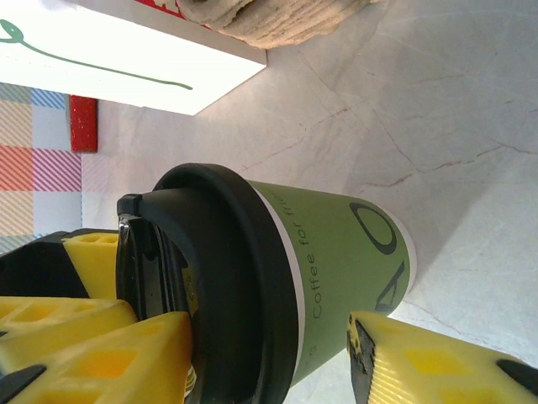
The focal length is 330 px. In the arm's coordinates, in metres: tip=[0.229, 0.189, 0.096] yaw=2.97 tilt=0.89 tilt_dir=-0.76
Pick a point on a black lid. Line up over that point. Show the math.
Black lid: pixel (203, 252)
Going straight down, the gripper lands at: (270, 328)
Offset right in the image: about -0.001 m
Offset up in the image: about 0.024 m
Image right, in the arm's axes = (cos(yaw), sin(yaw)) = (cos(2.97), sin(2.97)) = (-0.985, 0.171)
Image up, in the arm's axes = (-sin(yaw), cos(yaw)) = (-0.171, -0.985)
Move = offset right * image right + offset up * image up = -0.001 * (-0.985, 0.171) + 0.024 * (-0.171, -0.985) = (-0.003, -0.024) m
Target = tip + move = (0.229, 0.189) + (-0.003, -0.024) = (0.226, 0.165) m
Distance to move = sqrt((-0.003)^2 + (-0.024)^2) = 0.024 m
Lined up before the move (within 0.02 m)? 0.024 >= 0.02, so no
